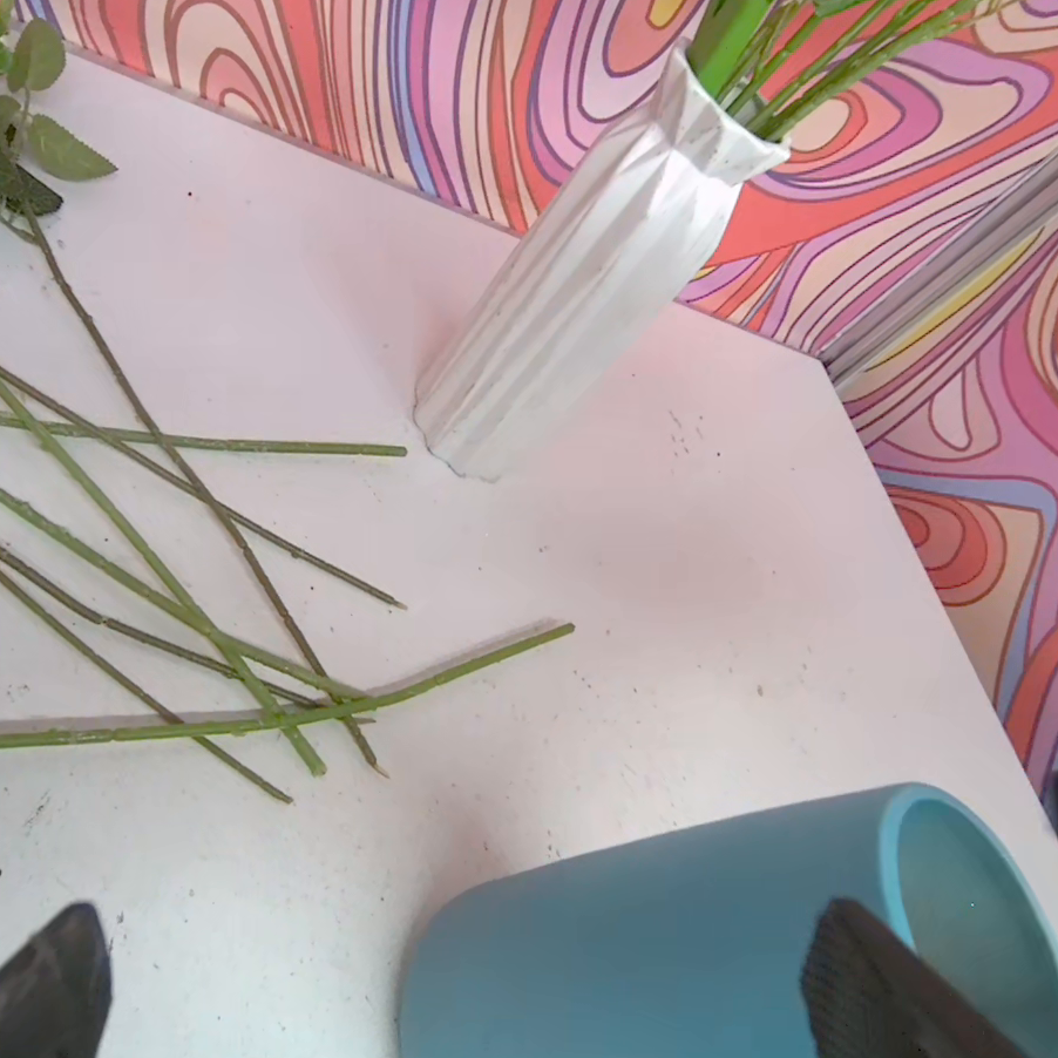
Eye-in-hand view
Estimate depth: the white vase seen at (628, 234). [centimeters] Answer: 36.8 centimeters
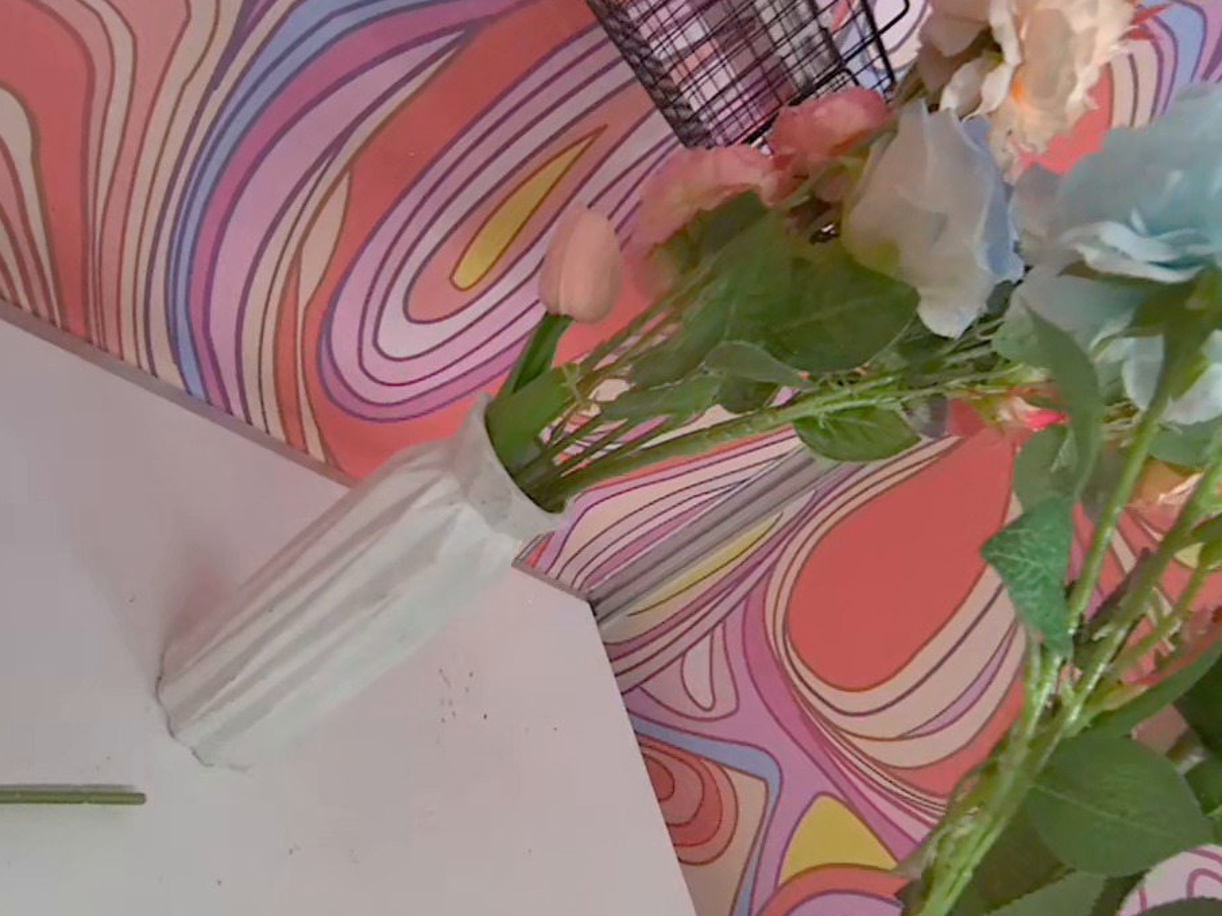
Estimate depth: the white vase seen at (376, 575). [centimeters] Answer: 42.4 centimeters
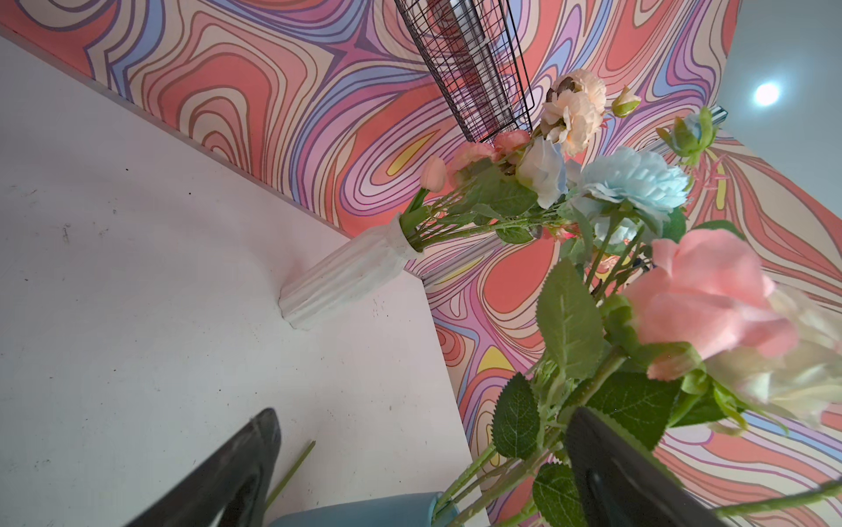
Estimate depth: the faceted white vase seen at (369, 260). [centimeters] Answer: 40.9 centimeters
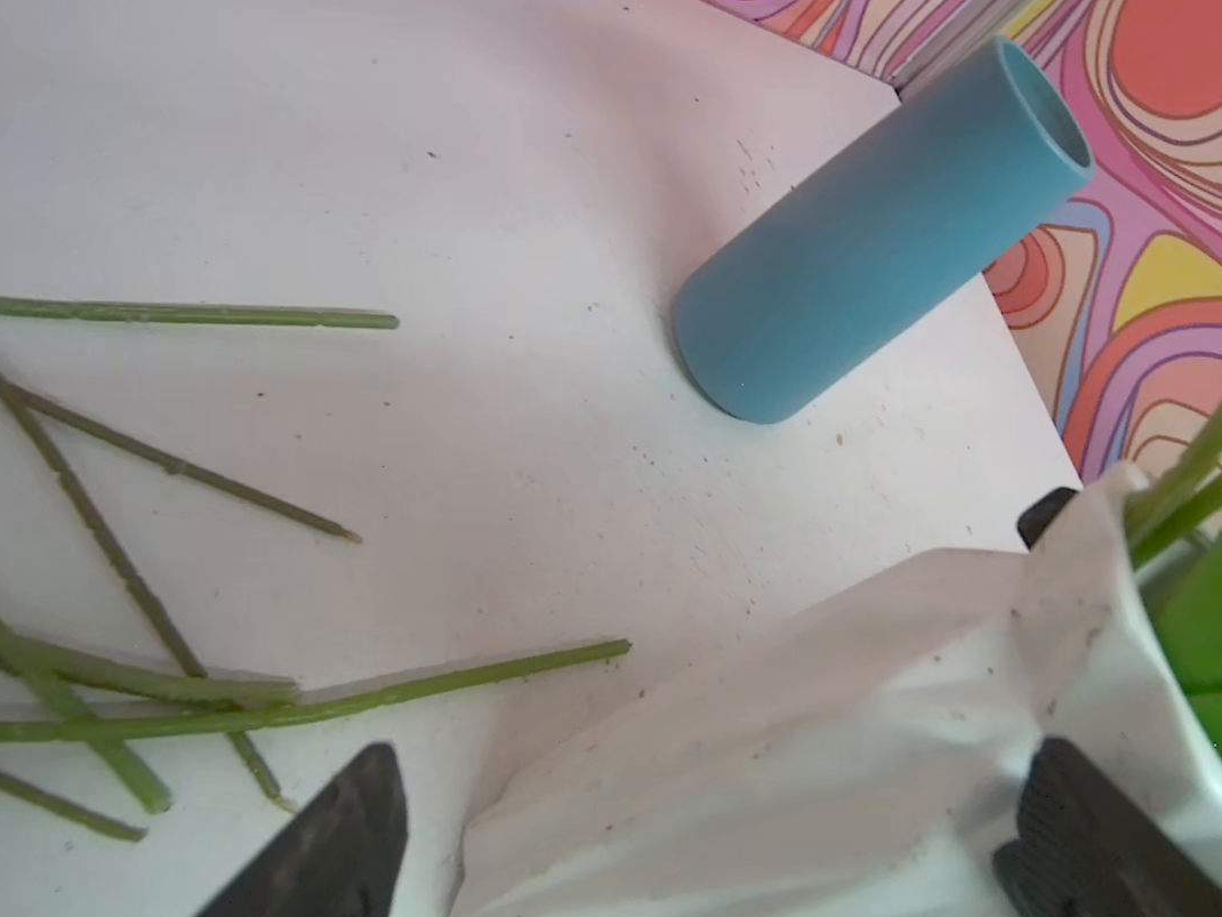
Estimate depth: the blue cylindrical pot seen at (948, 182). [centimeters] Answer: 32.8 centimeters
